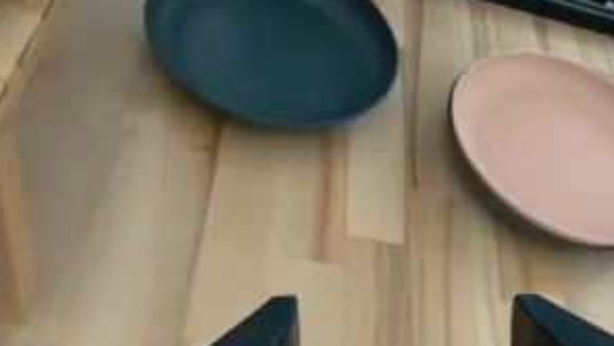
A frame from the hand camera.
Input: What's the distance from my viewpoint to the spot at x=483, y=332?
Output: 43.2 cm
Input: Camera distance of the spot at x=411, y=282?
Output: 44.2 cm
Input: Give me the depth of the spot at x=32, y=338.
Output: 36.5 cm
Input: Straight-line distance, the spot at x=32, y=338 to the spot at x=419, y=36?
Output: 40.4 cm
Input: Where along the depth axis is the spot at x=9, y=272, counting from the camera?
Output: 32.4 cm
